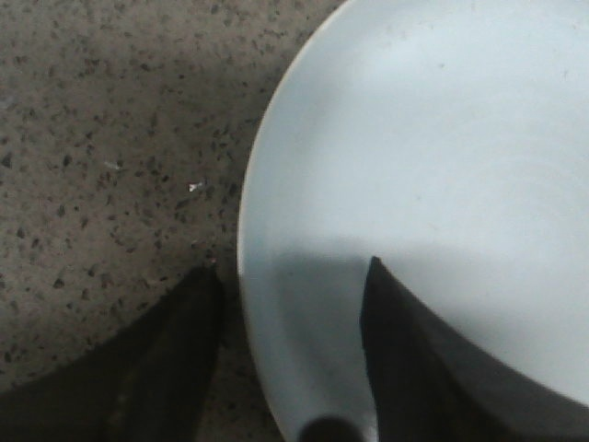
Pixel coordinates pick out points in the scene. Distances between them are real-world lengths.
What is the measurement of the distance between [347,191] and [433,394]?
0.237ft

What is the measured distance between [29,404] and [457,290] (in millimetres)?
119

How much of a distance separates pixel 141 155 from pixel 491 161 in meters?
0.11

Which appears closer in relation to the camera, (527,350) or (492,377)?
(492,377)

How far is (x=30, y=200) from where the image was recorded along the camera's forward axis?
0.13 metres

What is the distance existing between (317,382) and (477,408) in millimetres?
68

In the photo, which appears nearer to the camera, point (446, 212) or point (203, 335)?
point (203, 335)

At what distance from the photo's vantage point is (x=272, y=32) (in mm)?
148

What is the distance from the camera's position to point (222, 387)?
13.0 centimetres

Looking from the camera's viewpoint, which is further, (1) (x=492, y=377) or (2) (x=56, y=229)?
(2) (x=56, y=229)

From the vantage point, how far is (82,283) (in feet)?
0.42

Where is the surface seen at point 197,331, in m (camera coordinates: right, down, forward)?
(-0.022, 0.030, 0.104)

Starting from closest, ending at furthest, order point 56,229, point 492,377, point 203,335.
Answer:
1. point 492,377
2. point 203,335
3. point 56,229

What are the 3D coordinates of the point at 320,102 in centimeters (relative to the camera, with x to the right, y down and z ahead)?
(0.8, -2.9, 13.5)

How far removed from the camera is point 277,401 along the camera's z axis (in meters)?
0.12

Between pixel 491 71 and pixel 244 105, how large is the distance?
85 mm

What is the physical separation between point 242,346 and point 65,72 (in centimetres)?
9.8

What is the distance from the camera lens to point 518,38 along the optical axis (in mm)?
154

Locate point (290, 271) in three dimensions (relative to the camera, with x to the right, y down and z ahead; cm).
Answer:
(-0.1, 2.1, 13.2)

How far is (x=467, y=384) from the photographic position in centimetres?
7.2

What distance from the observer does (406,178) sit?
5.76 inches

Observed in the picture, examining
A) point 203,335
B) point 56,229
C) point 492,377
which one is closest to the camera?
point 492,377

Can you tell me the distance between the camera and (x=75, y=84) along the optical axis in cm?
13.7
